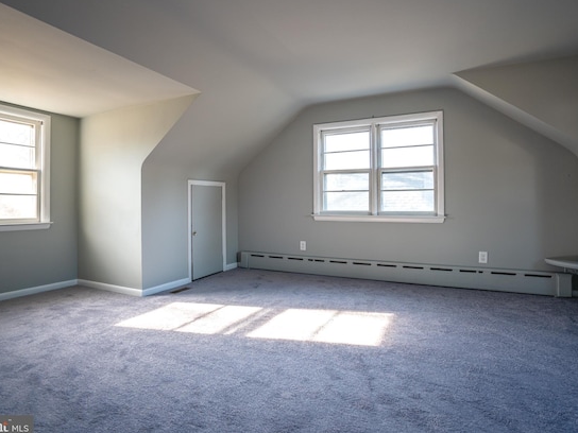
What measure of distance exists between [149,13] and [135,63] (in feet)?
1.68

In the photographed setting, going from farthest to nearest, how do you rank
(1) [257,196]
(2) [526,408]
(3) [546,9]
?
(1) [257,196]
(3) [546,9]
(2) [526,408]

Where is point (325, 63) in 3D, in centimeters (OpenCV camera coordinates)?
(38, -159, 344)

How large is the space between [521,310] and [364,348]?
1.91 m

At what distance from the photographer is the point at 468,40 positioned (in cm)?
291

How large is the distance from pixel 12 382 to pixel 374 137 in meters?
4.37

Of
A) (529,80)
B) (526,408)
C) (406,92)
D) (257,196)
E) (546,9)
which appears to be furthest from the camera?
(257,196)

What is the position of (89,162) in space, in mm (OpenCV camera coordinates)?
(-2607, -705, 4478)

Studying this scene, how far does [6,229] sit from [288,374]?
3.71 m

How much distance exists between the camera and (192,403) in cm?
189

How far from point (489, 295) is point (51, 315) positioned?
4.67 metres

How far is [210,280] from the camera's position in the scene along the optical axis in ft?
15.7

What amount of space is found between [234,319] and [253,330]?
1.08 feet

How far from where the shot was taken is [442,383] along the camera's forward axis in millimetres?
2029

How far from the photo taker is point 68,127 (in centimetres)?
449

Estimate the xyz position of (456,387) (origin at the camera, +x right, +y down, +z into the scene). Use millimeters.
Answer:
(999, 1022, 1978)

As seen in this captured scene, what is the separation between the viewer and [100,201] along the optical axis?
14.4 feet

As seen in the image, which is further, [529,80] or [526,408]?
[529,80]

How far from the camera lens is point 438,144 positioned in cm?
426

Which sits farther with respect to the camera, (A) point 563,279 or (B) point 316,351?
(A) point 563,279

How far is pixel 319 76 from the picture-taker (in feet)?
12.6

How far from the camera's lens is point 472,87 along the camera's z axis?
3.70 metres

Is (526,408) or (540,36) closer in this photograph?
(526,408)
